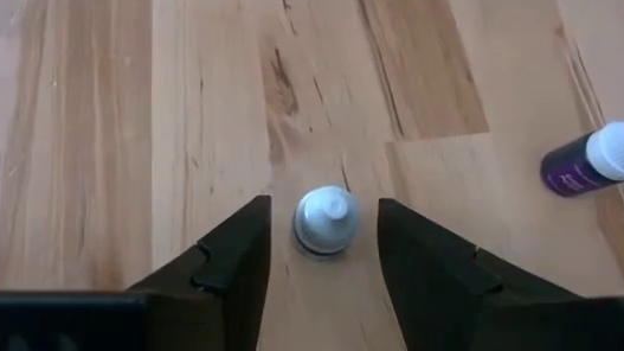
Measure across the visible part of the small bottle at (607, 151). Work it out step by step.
Physical span ≈ 1.8 cm
Edge pixels: (601, 130), (617, 183)
Apparent span = sqrt((617 - 601)^2 + (183 - 130)^2) = 55 px
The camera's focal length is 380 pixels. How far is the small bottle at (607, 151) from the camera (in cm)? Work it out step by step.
Distance = focal length * physical span / apparent span = 380 * 1.8 / 55 = 12.4 cm
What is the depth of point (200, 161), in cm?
14.4
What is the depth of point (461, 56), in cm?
16.4
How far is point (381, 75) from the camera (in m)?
0.16
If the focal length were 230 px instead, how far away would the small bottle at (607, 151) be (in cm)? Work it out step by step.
Distance = focal length * physical span / apparent span = 230 * 1.8 / 55 = 7.5 cm
